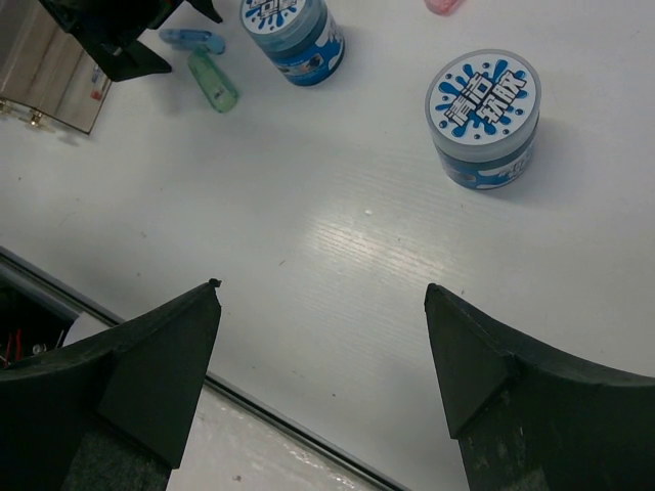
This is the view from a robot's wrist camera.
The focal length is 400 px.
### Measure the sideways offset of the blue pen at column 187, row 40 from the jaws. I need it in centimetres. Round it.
15 cm to the left

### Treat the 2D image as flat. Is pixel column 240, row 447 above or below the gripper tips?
Below

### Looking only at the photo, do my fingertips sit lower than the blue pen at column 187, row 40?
Yes

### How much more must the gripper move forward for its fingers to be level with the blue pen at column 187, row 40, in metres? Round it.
Approx. 0.34 m

